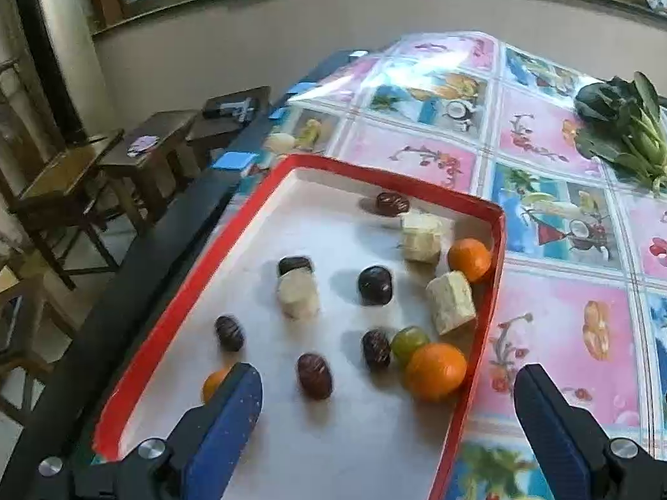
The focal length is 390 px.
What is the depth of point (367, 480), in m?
0.187
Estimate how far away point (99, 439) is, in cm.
16.7
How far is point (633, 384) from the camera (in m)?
0.217
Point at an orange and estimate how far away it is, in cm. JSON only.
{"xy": [436, 368], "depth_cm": 20.2}
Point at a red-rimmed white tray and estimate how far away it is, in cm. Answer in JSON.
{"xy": [333, 495], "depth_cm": 18.1}
